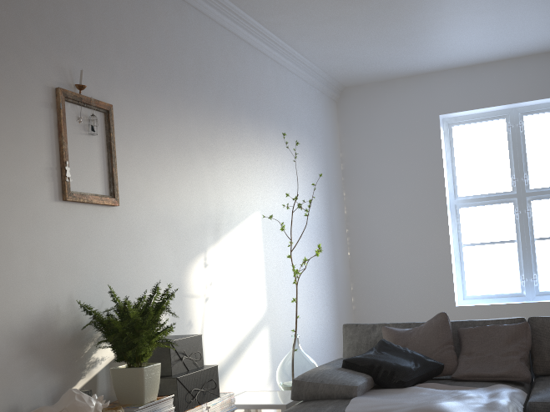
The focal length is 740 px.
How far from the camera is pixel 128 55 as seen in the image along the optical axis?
3618 mm

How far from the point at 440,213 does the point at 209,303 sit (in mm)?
3172

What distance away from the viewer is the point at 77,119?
3.16m

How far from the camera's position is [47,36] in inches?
120

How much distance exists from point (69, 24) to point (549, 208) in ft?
15.7

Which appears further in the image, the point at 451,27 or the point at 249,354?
the point at 451,27

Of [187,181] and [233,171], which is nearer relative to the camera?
[187,181]

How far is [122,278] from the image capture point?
334cm

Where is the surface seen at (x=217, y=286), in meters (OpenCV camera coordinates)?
(-0.33, 0.47, 4.26)

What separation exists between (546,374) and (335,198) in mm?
2969

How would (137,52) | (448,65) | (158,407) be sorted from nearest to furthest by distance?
(158,407), (137,52), (448,65)

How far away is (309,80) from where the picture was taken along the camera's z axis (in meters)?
6.29

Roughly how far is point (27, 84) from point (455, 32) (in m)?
3.70

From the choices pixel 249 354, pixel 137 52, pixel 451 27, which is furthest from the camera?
pixel 451 27

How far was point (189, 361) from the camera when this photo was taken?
3.42 metres

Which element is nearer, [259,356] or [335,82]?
[259,356]

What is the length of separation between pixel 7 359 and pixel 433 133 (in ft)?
16.2

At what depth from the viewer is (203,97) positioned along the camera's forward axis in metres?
4.36

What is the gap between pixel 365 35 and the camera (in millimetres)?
5542

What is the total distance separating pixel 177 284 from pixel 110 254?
2.02 ft

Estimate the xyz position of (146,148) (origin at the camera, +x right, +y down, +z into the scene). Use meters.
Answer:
(-0.64, -0.29, 3.68)

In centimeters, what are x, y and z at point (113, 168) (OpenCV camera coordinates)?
(-73, -17, 335)

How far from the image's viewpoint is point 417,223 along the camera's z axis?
6736mm
